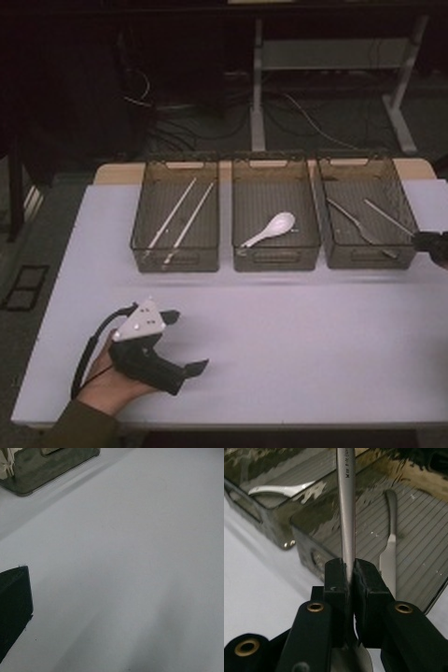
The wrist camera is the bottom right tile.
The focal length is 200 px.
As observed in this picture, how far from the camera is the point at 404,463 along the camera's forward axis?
34.0 cm

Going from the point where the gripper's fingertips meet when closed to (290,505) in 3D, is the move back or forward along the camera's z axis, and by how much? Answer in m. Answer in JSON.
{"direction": "forward", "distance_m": 0.116}

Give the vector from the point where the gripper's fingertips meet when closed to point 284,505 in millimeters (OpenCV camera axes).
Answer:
(-61, -67, 109)

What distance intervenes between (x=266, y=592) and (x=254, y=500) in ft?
0.353

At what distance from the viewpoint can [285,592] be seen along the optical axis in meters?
0.241

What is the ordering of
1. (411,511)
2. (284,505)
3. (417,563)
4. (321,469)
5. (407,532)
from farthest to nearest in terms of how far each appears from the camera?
(321,469) → (411,511) → (407,532) → (417,563) → (284,505)

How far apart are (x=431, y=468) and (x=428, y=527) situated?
0.335 ft

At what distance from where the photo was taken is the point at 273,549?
0.279 metres

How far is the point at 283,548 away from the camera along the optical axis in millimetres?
272

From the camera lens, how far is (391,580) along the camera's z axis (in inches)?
9.78

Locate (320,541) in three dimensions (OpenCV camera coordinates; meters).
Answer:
(-0.022, -0.025, 0.280)

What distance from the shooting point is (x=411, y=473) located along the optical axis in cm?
34.7

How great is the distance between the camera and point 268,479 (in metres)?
0.364

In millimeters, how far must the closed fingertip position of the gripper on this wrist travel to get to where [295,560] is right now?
165

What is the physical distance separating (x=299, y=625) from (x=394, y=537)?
0.801 ft

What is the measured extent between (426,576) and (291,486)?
0.868ft

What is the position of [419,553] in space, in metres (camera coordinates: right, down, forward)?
(0.110, -0.009, 0.273)

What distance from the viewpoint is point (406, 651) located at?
0.181 feet

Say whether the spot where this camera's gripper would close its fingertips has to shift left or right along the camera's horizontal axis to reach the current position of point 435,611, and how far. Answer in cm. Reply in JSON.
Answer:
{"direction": "right", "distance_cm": 10.5}

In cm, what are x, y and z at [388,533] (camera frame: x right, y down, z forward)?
(7.4, -3.8, 29.0)

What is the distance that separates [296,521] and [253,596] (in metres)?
0.105

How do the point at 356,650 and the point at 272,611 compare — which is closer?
the point at 356,650

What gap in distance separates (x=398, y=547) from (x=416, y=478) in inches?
5.80

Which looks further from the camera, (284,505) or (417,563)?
(417,563)

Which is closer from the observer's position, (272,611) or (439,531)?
(272,611)

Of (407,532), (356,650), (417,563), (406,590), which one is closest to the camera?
(356,650)

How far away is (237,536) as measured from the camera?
293 mm
